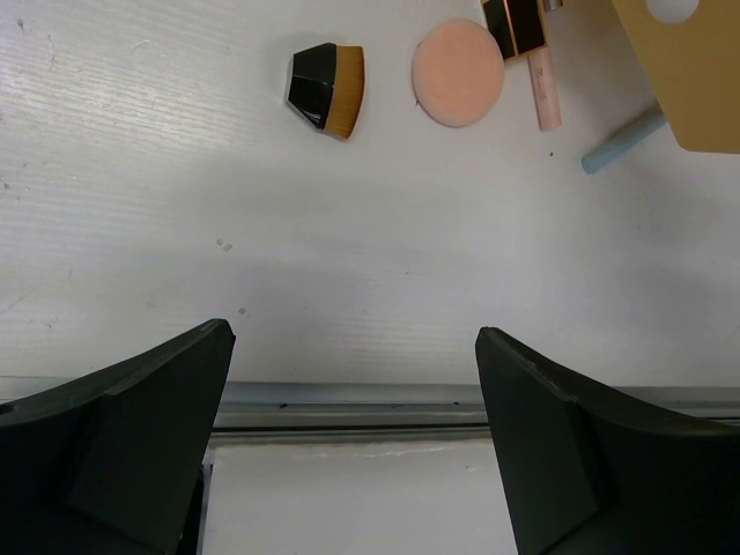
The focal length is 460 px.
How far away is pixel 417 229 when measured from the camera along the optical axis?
29.1 cm

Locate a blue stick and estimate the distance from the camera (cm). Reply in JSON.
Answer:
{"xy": [622, 141], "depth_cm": 31.8}

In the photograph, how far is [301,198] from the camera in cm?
26.2

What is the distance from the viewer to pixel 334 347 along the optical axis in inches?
11.50

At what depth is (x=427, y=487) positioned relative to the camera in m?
0.338

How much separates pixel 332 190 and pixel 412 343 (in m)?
0.117

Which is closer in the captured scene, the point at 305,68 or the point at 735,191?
the point at 305,68

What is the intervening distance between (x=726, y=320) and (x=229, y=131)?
0.460 meters

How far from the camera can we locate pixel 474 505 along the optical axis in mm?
359

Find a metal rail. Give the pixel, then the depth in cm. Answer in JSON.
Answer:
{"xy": [370, 405], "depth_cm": 31.5}

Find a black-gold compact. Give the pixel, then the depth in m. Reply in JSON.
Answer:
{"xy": [515, 23], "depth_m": 0.257}

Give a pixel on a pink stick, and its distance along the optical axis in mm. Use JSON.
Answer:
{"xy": [544, 95], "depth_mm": 290}

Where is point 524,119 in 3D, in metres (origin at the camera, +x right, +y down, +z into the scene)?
(0.102, -0.107, 0.297)

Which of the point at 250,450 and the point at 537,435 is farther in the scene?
the point at 250,450

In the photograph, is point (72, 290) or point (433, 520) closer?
point (72, 290)

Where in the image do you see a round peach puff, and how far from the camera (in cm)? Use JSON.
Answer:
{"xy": [458, 72], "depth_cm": 26.6}

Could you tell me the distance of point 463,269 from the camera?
31.0cm

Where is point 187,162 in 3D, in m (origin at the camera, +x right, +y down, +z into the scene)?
(-0.096, -0.063, 0.237)

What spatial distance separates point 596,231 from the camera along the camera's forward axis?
13.42 inches

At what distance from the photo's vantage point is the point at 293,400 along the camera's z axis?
0.295 meters

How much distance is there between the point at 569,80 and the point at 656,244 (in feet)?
0.516
